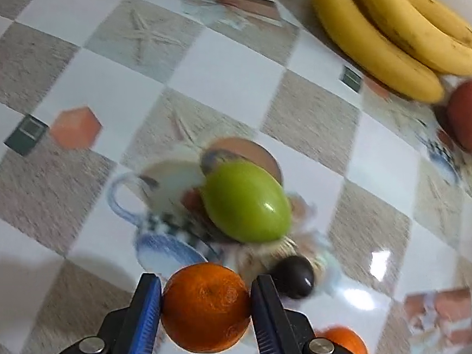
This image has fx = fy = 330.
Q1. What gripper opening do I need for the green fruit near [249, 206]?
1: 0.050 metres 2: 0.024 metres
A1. 1

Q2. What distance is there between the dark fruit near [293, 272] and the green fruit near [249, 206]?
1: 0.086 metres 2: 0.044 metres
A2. 2

